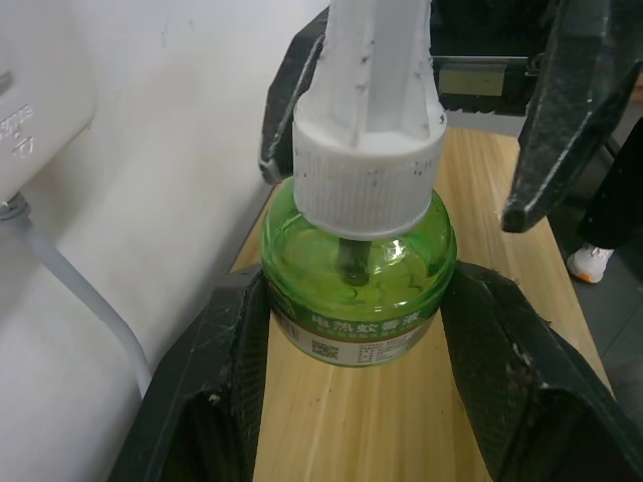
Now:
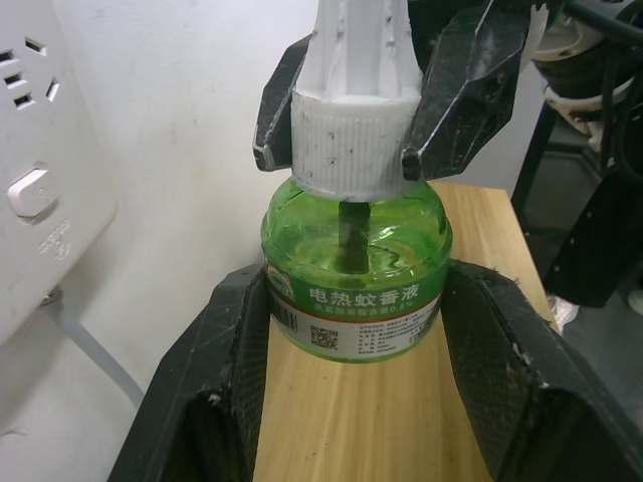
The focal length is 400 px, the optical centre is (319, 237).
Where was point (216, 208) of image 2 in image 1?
[211, 135]
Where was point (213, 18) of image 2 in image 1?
out of view
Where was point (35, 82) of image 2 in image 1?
out of view
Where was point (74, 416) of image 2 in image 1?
[54, 354]
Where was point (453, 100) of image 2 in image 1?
on the gripper
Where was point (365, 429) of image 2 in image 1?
[371, 375]
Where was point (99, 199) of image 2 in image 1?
[72, 89]
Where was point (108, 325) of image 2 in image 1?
[89, 255]
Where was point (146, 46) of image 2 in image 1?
out of view
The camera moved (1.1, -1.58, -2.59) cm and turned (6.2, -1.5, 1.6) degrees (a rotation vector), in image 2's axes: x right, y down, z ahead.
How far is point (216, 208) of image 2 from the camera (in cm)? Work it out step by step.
Match in image 1: (211, 135)
Lens distortion: small
Without the rotation = (211, 135) rotated by (-6.2, 1.5, -1.6) degrees = (222, 183)
Parallax in y = 183 - 208 = -25 px
Pixels from centre = 183 - 237 = -54 px
Depth = (focal length · move down - pixels from centre · move ahead) / parallax = (400 · (-1.58) - (-54) · (-2.59)) / (-25) = (-632 - 139.86) / (-25) = -771.86 / (-25) = 30.9 cm
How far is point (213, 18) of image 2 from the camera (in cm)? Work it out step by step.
Match in image 1: out of view, so can't triangulate
Estimated depth ≈ 26.7 cm
